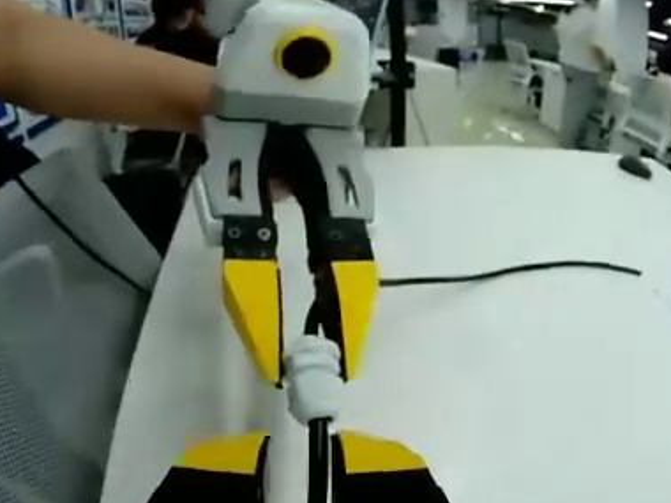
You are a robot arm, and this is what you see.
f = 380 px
Can you estimate how wide the gland actually is (cm)? Just the number.
=> 2.0
Give me the range from the camera to the gland. In cm, please. Just the number.
=> 12.4
